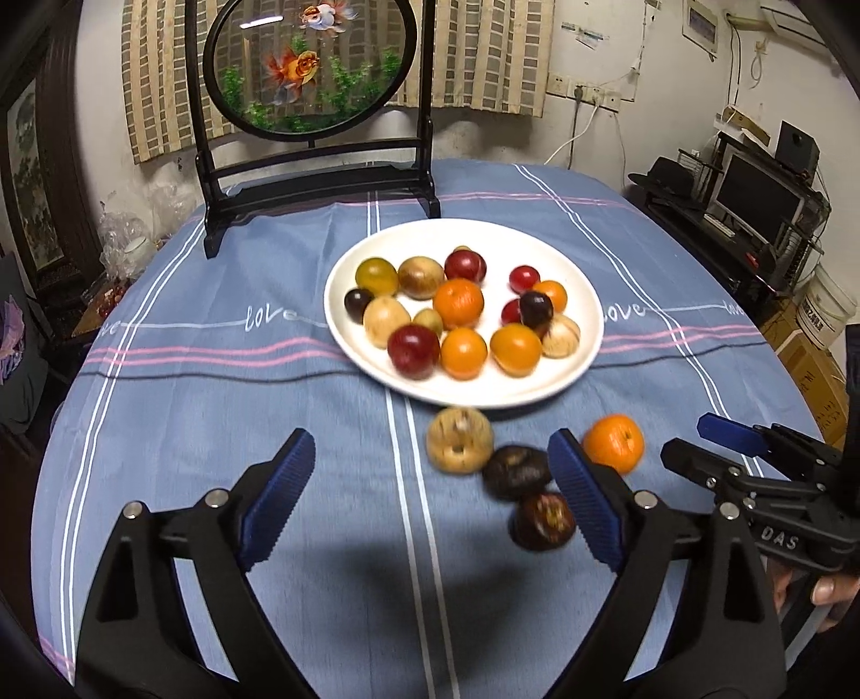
Seen from the camera, the tan fruit at (x=460, y=440) lies at a depth of 7.5 in.
Seen from the camera, the dark fruit at (x=515, y=472) lies at a depth of 7.0 in.
Seen from the camera, the black-framed goldfish screen lies at a depth of 12.6 in.
Seen from the camera, the orange lies at a depth of 7.3 in.
Seen from the camera, the blue striped tablecloth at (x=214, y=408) lies at a depth of 8.8 in.
Seen from the camera, the white plate lies at a depth of 11.1 in.
To grasp the tan fruit at (x=460, y=440), the gripper must open about 1.6 in.
